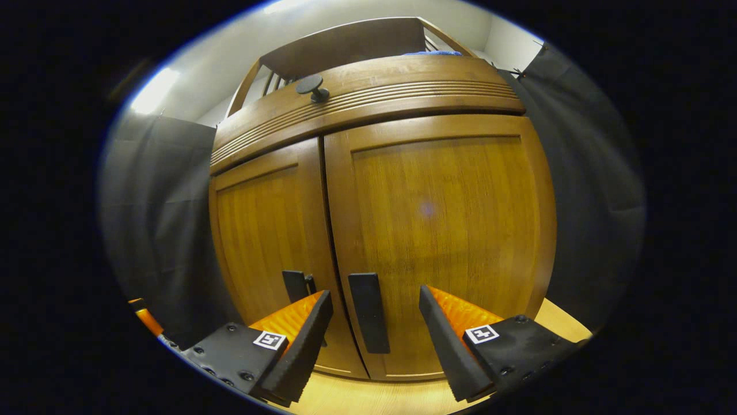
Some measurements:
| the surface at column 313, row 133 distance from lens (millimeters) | 223 |
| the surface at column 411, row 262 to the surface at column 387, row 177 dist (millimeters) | 111 |
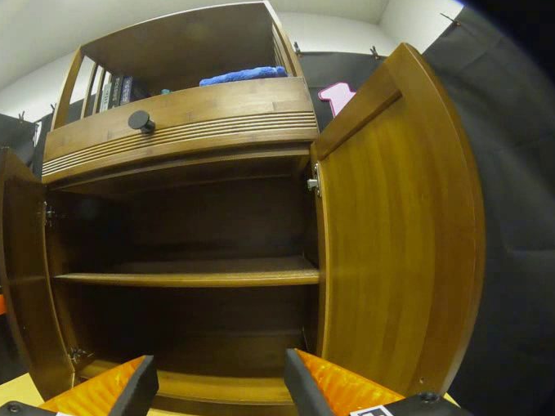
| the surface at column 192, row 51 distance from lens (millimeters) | 239 |
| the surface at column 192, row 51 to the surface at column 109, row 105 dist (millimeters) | 115 |
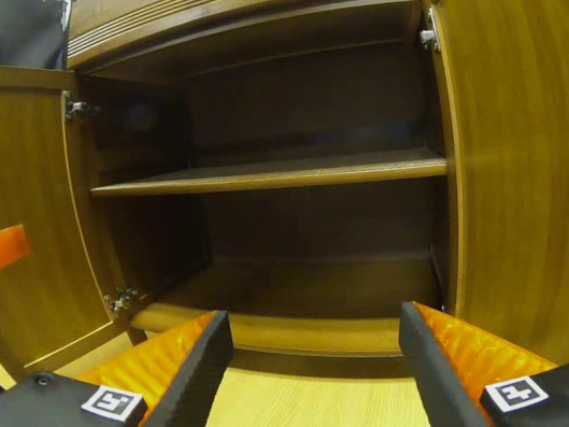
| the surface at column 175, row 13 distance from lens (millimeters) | 125 |
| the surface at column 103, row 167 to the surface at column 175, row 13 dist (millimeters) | 112 |
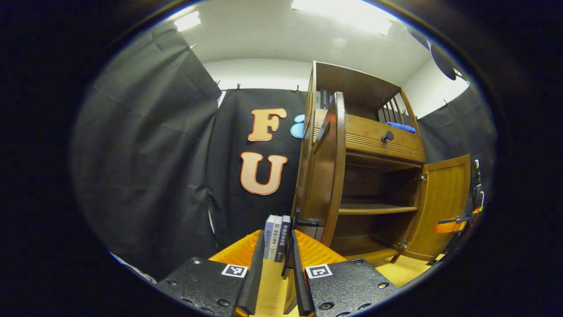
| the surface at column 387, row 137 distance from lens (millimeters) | 387 |
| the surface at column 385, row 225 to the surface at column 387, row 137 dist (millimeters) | 618 |
